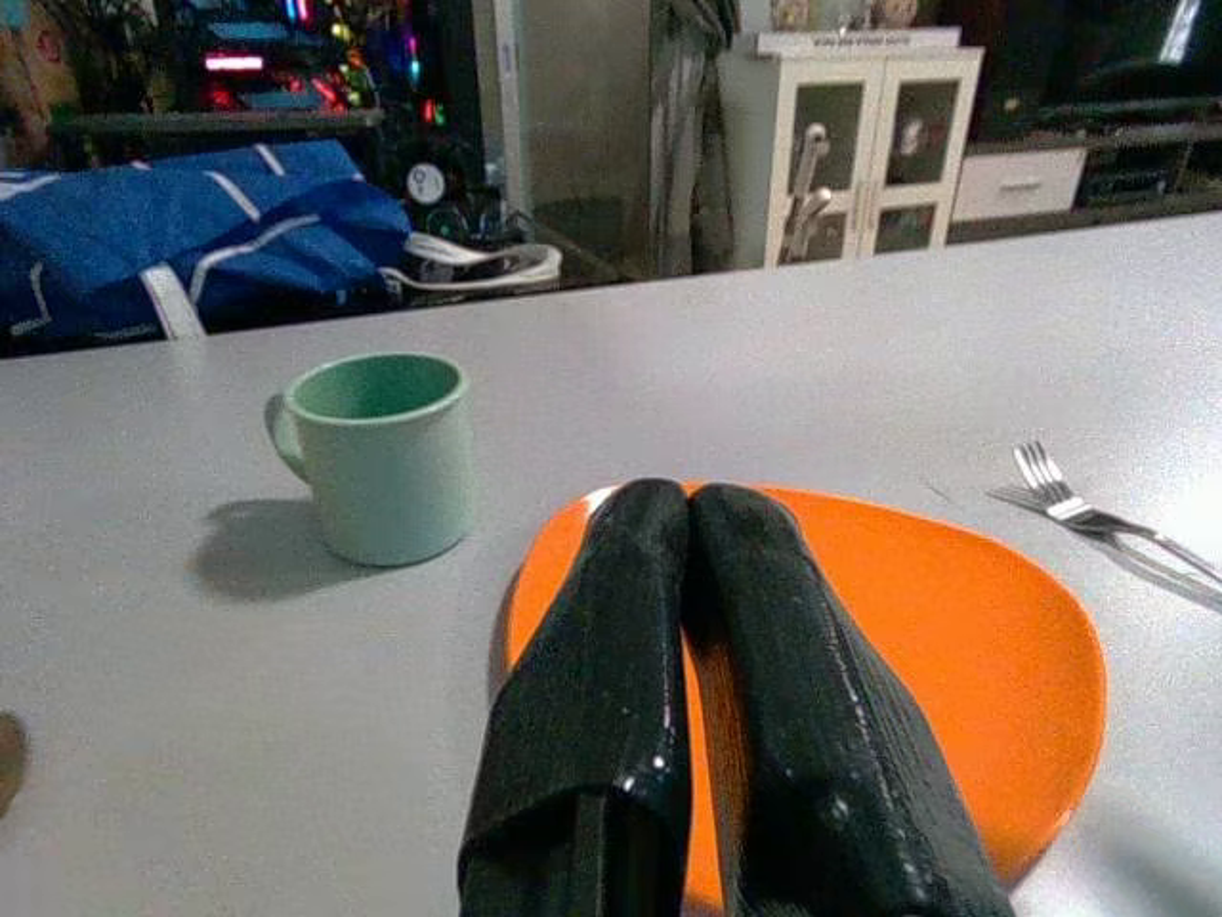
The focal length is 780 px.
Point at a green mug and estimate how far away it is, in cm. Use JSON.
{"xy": [384, 453], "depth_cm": 34.9}
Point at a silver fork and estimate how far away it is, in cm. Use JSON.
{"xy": [1106, 530], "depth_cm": 39.8}
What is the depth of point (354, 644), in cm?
33.0
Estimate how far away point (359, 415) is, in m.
0.400
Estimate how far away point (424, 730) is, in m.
0.290
